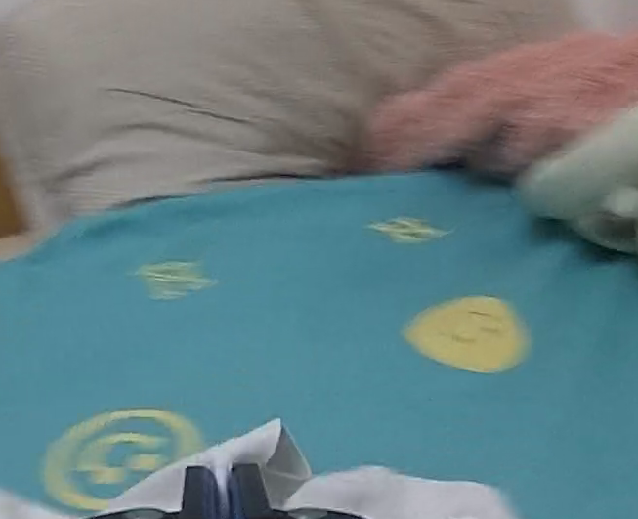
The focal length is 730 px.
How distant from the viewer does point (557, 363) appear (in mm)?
378

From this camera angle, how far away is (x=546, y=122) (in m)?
0.53

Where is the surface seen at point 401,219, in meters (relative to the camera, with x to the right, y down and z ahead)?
(0.066, -0.032, 0.579)

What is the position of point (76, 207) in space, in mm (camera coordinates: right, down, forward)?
(-224, -50, 652)

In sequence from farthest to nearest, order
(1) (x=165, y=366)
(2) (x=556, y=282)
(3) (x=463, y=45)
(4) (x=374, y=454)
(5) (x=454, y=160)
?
(3) (x=463, y=45) > (5) (x=454, y=160) > (2) (x=556, y=282) > (1) (x=165, y=366) > (4) (x=374, y=454)

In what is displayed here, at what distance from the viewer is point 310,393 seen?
1.226 feet

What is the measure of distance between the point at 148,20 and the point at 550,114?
1.303 ft

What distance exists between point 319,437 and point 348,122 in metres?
0.43

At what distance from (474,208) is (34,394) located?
365 mm

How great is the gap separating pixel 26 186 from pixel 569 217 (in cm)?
51.3

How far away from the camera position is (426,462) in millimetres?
315

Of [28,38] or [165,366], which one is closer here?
[165,366]

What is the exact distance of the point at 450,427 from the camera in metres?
0.34

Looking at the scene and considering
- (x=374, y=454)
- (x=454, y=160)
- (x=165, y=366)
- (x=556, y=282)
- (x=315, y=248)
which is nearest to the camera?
(x=374, y=454)

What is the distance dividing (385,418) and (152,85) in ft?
1.45

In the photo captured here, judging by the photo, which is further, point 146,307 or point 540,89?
point 540,89

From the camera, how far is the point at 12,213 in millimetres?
723

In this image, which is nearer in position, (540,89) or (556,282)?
(556,282)

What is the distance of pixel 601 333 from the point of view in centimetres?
39.7

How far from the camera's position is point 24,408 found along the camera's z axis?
38.6cm

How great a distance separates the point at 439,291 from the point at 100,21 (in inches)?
17.66

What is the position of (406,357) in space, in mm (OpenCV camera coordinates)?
(49, 53, 397)

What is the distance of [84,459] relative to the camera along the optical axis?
0.34 m
